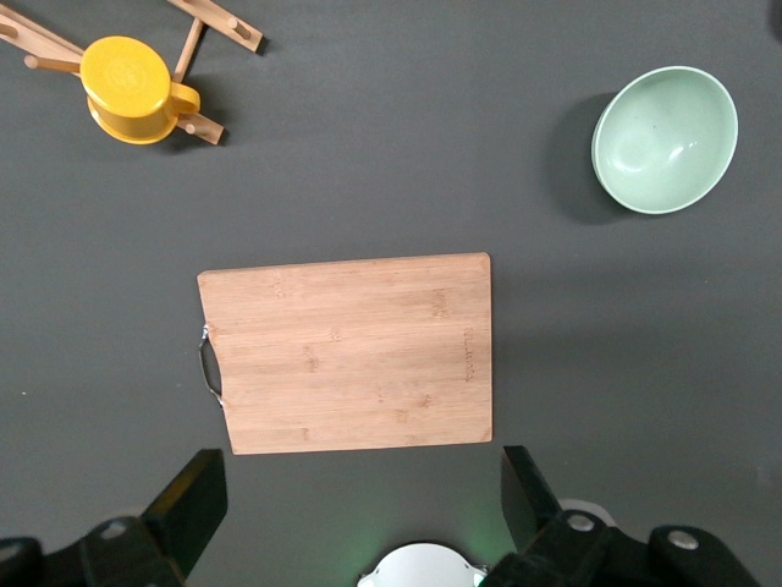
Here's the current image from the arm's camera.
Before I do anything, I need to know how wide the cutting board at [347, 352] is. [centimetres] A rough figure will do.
approx. 33 cm
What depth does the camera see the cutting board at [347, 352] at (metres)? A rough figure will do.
approx. 0.56 m
